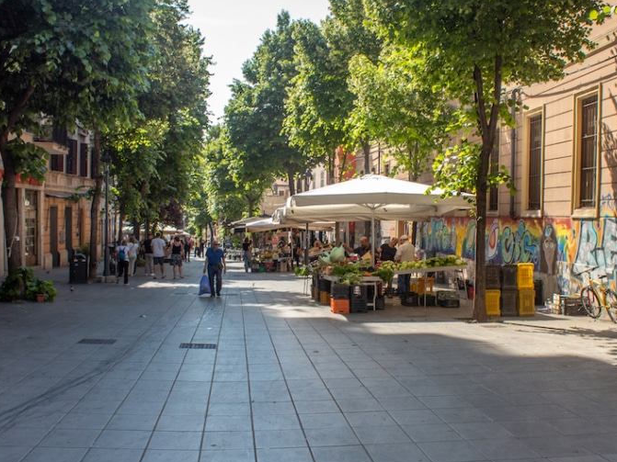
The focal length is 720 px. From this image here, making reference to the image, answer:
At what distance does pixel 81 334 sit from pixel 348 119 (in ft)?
48.3

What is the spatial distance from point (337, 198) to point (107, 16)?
577cm

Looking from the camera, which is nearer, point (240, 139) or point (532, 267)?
point (532, 267)

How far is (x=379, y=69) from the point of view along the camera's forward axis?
2176cm

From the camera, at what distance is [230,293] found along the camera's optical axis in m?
21.0

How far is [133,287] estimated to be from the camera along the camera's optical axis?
22.8 m

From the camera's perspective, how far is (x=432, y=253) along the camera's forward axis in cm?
2647

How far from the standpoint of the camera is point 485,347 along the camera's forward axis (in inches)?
410

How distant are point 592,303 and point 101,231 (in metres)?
36.2

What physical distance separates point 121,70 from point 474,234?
38.8 ft

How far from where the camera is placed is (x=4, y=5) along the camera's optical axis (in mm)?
14061

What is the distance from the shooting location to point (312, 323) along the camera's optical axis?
44.0 feet

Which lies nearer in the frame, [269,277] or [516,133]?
[516,133]

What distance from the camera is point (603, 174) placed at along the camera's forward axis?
14214 millimetres

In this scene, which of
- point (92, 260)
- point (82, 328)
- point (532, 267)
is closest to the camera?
point (82, 328)

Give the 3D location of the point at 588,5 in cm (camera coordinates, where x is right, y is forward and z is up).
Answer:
(490, 1249, 395)

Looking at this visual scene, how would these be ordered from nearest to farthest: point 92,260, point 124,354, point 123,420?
1. point 123,420
2. point 124,354
3. point 92,260

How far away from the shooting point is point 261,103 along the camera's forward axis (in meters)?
38.5

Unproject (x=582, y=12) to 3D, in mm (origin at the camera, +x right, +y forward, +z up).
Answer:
(5007, 13006, 3996)

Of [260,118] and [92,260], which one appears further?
[260,118]

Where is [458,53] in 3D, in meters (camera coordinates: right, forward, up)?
(2.61, 12.48, 3.09)

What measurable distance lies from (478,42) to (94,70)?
24.5 ft

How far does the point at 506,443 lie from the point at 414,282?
11357mm
